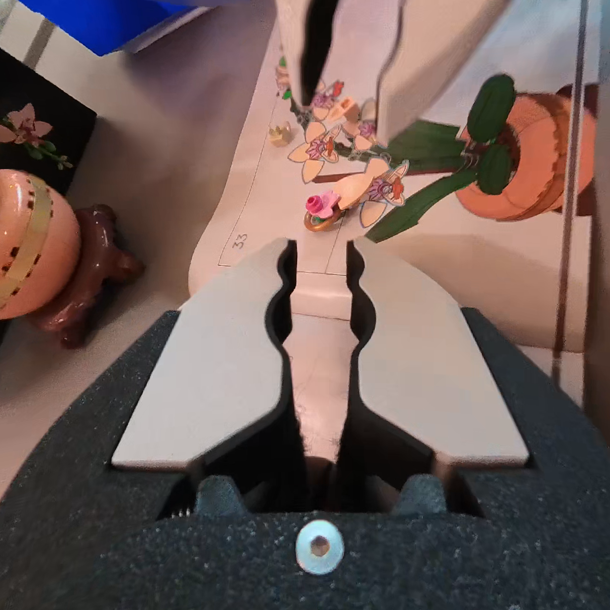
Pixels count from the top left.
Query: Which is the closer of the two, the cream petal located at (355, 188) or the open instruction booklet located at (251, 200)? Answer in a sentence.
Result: The nearer to the camera, of the cream petal located at (355, 188) and the open instruction booklet located at (251, 200), is the cream petal.
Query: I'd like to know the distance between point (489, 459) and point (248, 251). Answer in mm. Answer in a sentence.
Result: The vector from point (489, 459) to point (248, 251) has a length of 157 millimeters.
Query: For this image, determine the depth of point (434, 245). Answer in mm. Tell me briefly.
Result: The camera sees point (434, 245) at a depth of 154 millimeters.
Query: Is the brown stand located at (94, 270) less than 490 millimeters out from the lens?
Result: yes
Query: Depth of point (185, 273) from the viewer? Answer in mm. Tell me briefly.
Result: The camera sees point (185, 273) at a depth of 225 millimeters.
